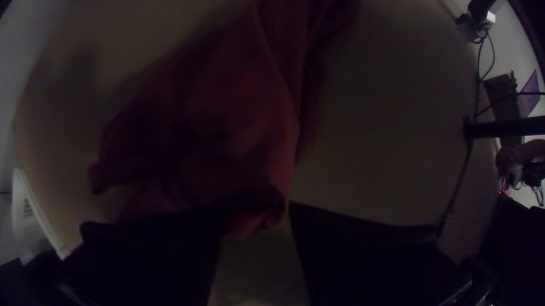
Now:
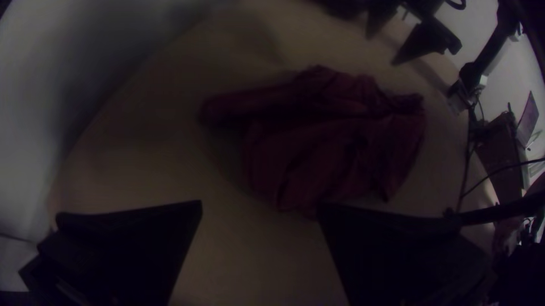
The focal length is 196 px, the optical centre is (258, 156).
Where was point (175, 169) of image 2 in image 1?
[156, 17]
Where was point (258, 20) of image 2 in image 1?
out of view
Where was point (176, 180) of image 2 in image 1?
[156, 26]
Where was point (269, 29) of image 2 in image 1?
out of view
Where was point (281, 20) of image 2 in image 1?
out of view
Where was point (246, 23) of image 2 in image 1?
out of view
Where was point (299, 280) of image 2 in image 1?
[321, 148]
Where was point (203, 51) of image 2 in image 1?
out of view
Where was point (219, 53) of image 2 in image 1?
out of view
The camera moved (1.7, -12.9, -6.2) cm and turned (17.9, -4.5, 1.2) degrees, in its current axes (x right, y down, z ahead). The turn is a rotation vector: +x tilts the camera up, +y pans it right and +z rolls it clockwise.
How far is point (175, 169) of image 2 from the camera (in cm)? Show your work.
Match in image 1: (156, 17)
Lens distortion: too large to triangulate
Depth by eye ≈ 28.9 cm
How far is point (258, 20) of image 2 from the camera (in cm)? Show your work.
Match in image 1: out of view, so can't triangulate
Depth by eye ≈ 40.5 cm
